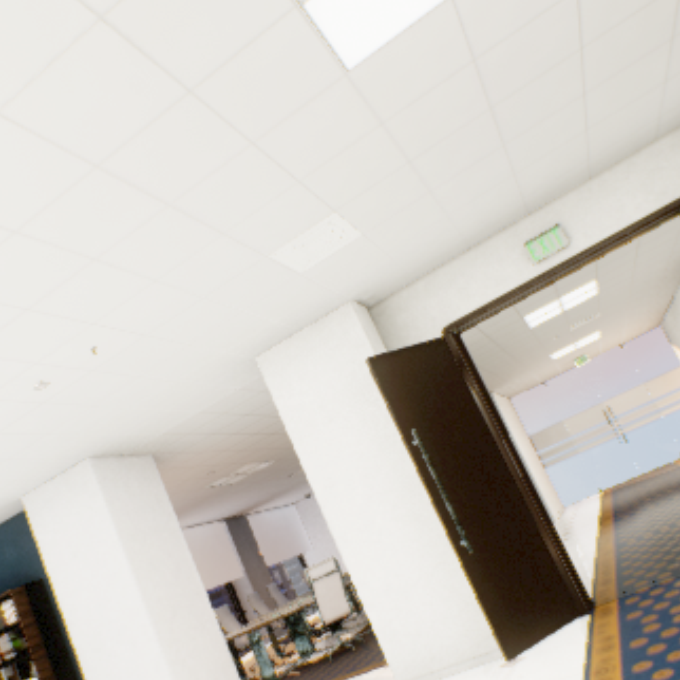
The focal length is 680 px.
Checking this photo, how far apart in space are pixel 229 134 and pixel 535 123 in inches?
80.9

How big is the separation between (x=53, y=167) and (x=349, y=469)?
3420mm

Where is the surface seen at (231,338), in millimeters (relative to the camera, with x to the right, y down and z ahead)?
(-849, 24, 5238)

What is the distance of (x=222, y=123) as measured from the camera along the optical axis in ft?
9.80

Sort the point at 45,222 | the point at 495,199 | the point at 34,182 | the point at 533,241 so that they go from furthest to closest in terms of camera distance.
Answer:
the point at 533,241 > the point at 495,199 > the point at 45,222 > the point at 34,182

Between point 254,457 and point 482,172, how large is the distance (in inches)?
257

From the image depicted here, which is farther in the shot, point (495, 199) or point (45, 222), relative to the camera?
point (495, 199)

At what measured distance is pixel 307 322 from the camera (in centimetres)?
564

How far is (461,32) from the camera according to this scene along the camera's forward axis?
3.18m

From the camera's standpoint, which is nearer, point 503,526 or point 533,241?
point 503,526

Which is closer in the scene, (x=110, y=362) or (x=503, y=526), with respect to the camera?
(x=110, y=362)

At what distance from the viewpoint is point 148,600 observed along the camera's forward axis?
6045mm

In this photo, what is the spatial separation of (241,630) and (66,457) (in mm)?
4487

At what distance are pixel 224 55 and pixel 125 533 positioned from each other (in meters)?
4.93

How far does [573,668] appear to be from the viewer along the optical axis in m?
3.86

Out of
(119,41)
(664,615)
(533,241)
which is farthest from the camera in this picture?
(533,241)

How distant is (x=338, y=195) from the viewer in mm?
3977

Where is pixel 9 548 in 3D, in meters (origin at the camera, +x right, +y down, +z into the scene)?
(-3.70, 2.34, 7.16)

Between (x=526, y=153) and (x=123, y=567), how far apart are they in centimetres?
490

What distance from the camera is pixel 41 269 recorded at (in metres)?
3.32

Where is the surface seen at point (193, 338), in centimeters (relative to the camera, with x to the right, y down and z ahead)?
(-107, 2, 491)

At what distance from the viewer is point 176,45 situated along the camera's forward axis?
2511 millimetres

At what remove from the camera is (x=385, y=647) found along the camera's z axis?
16.8 ft
